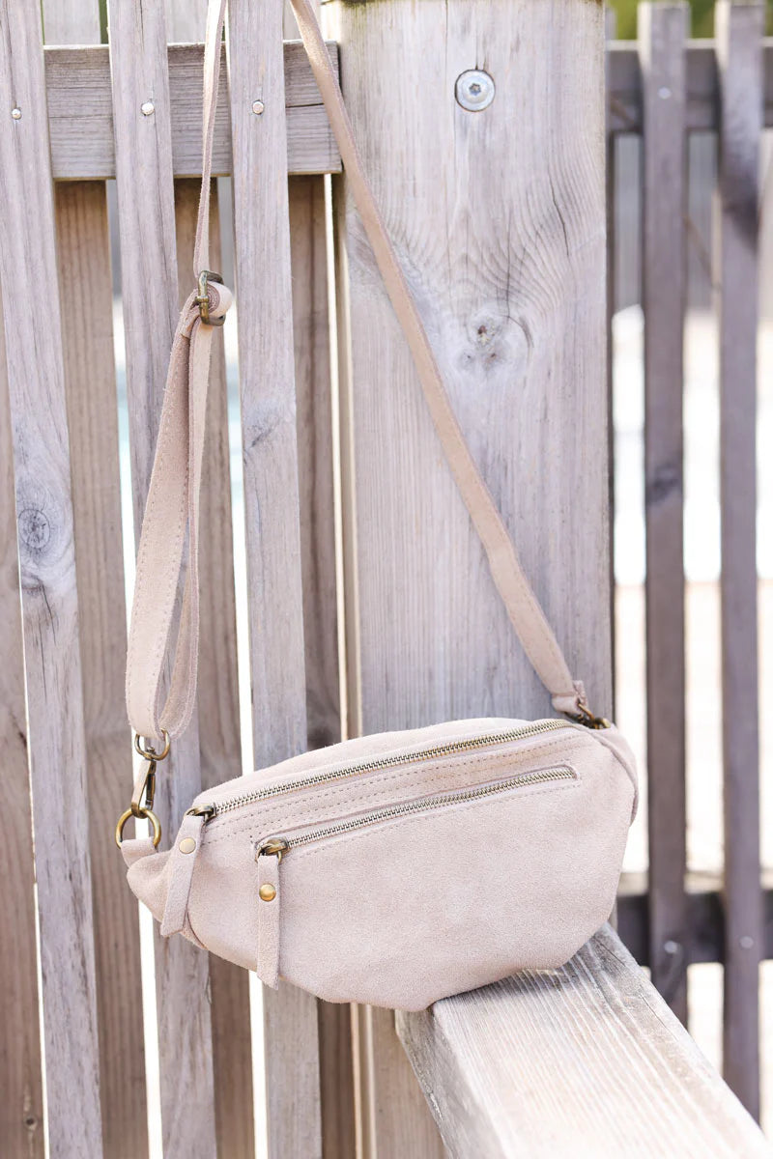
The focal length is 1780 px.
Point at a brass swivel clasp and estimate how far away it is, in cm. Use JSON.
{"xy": [145, 790], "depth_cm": 86.7}
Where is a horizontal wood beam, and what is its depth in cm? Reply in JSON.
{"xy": [185, 97], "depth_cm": 92.8}
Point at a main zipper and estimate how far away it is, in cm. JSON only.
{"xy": [376, 765], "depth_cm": 85.6}
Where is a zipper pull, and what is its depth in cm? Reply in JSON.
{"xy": [269, 909], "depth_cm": 83.2}
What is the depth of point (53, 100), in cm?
92.2
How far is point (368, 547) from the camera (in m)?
0.961
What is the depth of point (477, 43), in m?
0.925
